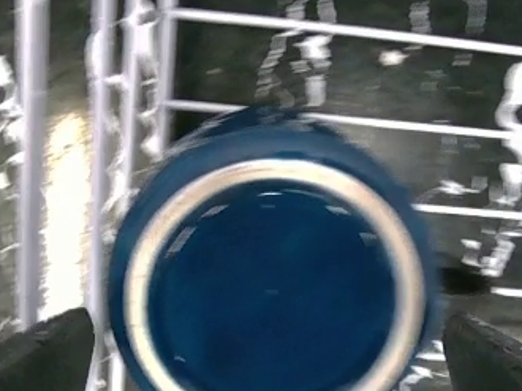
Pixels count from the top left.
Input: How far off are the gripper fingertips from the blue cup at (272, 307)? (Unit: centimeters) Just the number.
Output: 0.6
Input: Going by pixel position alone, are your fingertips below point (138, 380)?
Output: no
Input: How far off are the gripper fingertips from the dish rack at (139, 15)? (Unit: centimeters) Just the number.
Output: 14.2
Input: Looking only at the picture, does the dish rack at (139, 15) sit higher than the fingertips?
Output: yes
